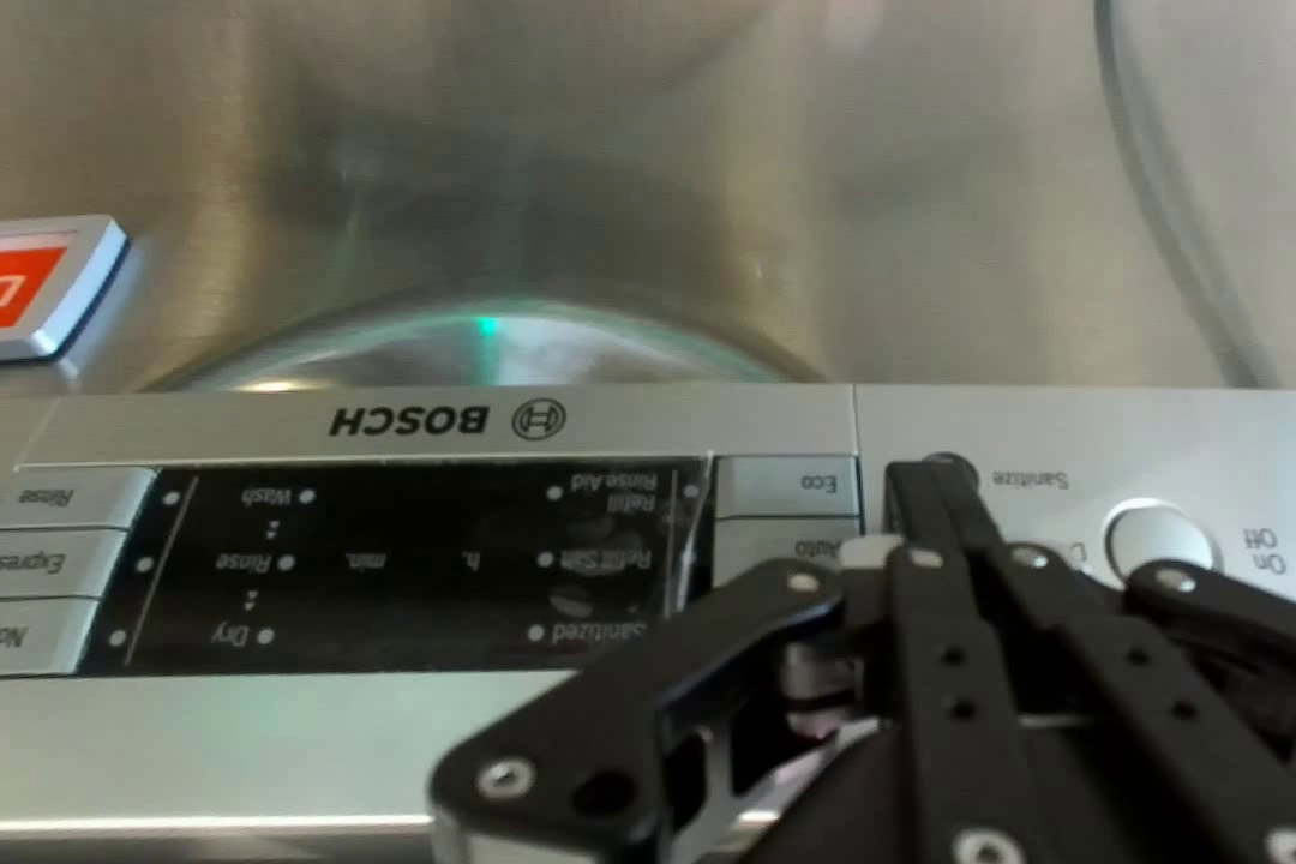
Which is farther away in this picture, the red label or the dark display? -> the red label
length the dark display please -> around 0.118 meters
